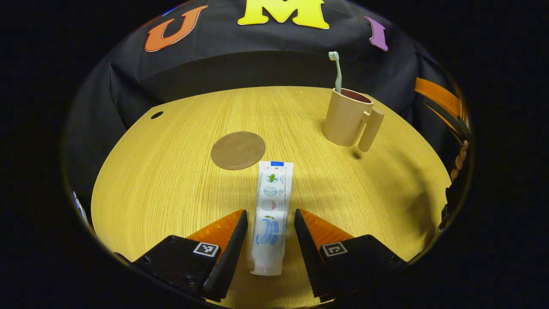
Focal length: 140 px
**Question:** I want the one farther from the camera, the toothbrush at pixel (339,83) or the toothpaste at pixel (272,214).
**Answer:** the toothbrush

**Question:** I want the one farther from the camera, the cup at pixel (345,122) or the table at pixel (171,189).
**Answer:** the cup

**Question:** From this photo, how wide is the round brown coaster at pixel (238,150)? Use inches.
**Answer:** about 3.8 in

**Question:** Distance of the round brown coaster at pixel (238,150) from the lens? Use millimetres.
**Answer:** about 224 mm

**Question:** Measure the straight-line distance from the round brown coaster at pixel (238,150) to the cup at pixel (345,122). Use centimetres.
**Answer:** about 18.4 cm

